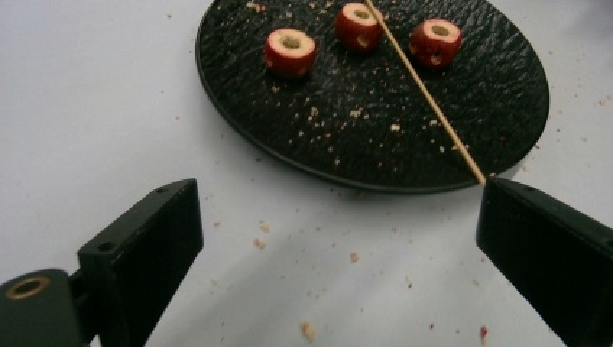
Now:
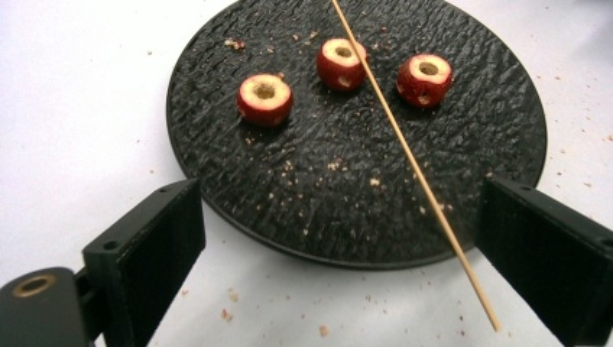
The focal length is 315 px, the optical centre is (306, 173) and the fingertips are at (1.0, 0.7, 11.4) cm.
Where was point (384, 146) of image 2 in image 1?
[400, 100]
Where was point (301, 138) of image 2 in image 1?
[323, 90]
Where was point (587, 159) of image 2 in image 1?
[582, 119]
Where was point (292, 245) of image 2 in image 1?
[325, 171]
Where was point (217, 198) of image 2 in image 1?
[251, 131]
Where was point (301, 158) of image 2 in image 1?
[324, 106]
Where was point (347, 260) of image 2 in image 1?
[378, 184]
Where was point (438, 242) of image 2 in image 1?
[459, 172]
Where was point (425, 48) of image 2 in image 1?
[434, 18]
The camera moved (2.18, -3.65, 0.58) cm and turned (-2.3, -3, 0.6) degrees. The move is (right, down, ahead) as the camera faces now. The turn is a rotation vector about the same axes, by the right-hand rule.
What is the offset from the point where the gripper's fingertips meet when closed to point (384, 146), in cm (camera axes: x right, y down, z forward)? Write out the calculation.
Same point in image 1: (400, 100)
Lens distortion: small
With the camera's turn undone = (400, 100) rotated by (2.3, 3, -0.6) degrees = (418, 84)
Shift in y = 84 - 146 = -62 px
Pixels from centre = 84 - 173 = -89 px
Depth = (focal length * move down - pixels from centre * move ahead) / shift = (315 * (-3.65) - (-89) * 0.58) / (-62) = (-1149.75 - (-51.62)) / (-62) = -1098.13 / (-62) = 17.7 cm
Right of the camera = (x - centre x) * depth / focal length = (384 - 306) * 17.7 / 315 = 4.4 cm
Down from the camera = (y - centre y) * depth / focal length = (146 - 173) * 17.7 / 315 = -1.5 cm
Offset = (right, down, depth) - fingertips = (4.4, -1.5, 17.7) - (1.0, 0.7, 11.4) = (3.4, -2.2, 6.3) cm
Is that point where the fingertips would close? no
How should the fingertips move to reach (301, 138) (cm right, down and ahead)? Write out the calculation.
Same point in image 1: (323, 90)
Lens distortion: small
With the camera's turn undone = (323, 90) rotated by (2.3, 3, -0.6) degrees = (339, 76)
Shift in y = 76 - 138 = -62 px
Pixels from centre = 76 - 173 = -97 px
Depth = (focal length * move down - pixels from centre * move ahead) / shift = (315 * (-3.65) - (-97) * 0.58) / (-62) = (-1149.75 - (-56.26)) / (-62) = -1093.49 / (-62) = 17.6 cm
Right of the camera = (x - centre x) * depth / focal length = (301 - 306) * 17.6 / 315 = -0.3 cm
Down from the camera = (y - centre y) * depth / focal length = (138 - 173) * 17.6 / 315 = -2.0 cm
Offset = (right, down, depth) - fingertips = (-0.3, -2.0, 17.6) - (1.0, 0.7, 11.4) = (-1.3, -2.7, 6.2) cm
Is that point where the fingertips would close? no
